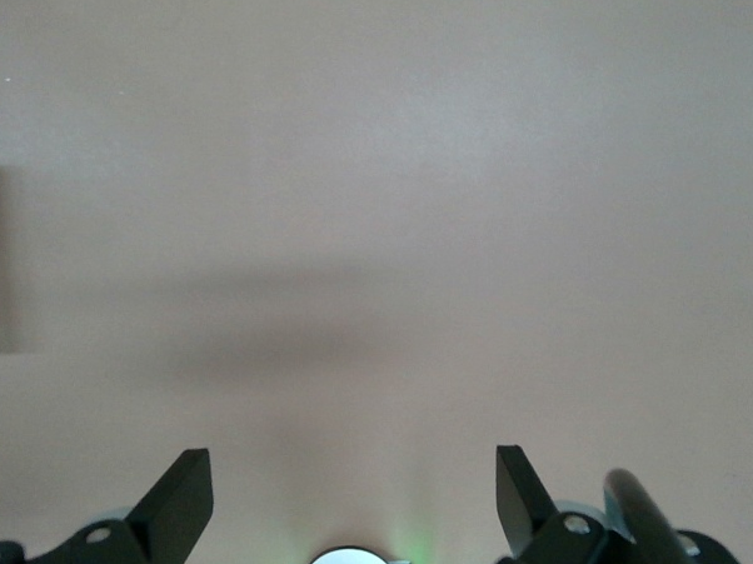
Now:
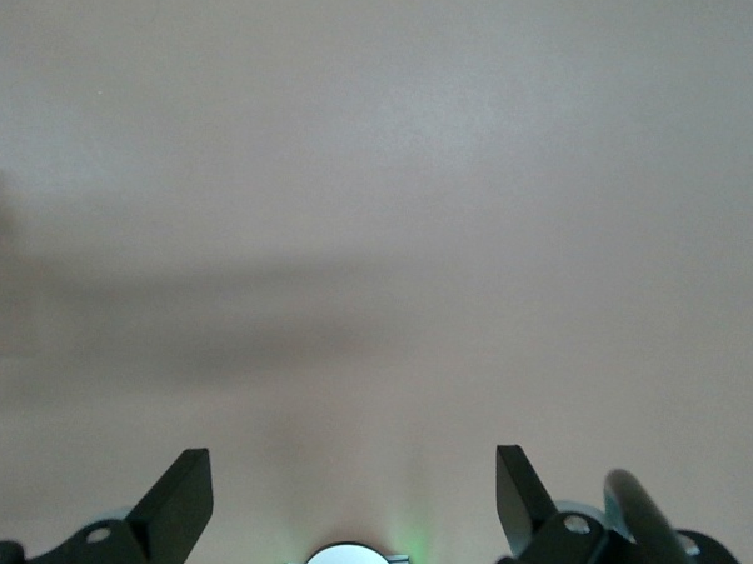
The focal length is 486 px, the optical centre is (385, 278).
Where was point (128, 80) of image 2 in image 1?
[149, 81]
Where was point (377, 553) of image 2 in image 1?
[379, 558]
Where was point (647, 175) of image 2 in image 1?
[655, 190]
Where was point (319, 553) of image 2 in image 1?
[321, 557]
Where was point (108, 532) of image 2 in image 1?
on the gripper
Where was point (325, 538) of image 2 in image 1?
[327, 541]
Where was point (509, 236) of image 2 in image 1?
[519, 246]
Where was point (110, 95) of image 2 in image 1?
[130, 95]
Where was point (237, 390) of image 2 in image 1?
[245, 391]
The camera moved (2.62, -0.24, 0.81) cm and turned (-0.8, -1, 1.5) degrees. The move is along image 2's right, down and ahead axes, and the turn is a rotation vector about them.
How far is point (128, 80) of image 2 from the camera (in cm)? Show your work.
Match in image 1: (149, 81)
Lens distortion: small
Corrected for the turn = (149, 81) rotated by (0.8, 1, -1.5) degrees = (153, 81)
Disparity in x = 153 - 128 = 25 px
Pixels from centre = 153 - 385 = -232 px
Depth = (focal length · move right - pixels from centre · move ahead) / disparity = (486 · 2.62 - (-232) · 0.81) / 25 = (1273.32 - (-187.92)) / 25 = 1461.24 / 25 = 58.4 cm
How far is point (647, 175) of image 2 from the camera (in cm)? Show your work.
Match in image 1: (655, 190)
Lens distortion: small
Corrected for the turn = (655, 190) rotated by (0.8, 1, -1.5) degrees = (664, 175)
Disparity in x = 664 - 647 = 17 px
Pixels from centre = 664 - 385 = 279 px
Depth = (focal length · move right - pixels from centre · move ahead) / disparity = (486 · 2.62 - 279 · 0.81) / 17 = (1273.32 - 225.99) / 17 = 1047.33 / 17 = 61.6 cm
